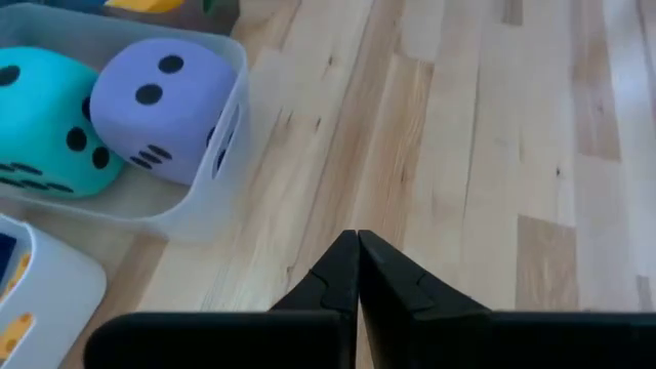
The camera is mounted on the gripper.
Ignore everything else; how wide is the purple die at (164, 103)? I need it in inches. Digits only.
3.2
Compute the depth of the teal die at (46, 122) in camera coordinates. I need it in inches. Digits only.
8.0
